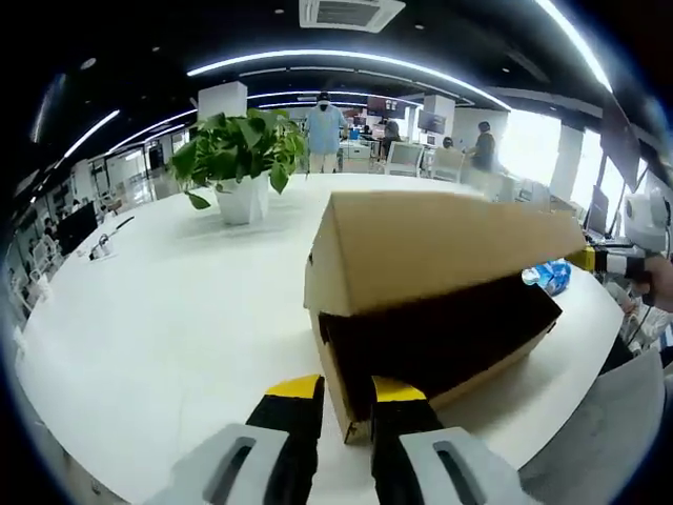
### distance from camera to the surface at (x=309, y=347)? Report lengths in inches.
about 9.9 in

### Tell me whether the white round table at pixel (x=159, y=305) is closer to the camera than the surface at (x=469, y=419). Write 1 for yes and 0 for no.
0

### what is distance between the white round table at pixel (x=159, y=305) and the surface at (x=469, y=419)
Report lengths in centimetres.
about 47.3 cm

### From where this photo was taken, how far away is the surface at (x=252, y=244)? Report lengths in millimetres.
about 436 mm

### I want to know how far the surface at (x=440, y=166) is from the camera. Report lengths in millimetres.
about 2780 mm

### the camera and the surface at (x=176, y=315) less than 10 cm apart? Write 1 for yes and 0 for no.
0

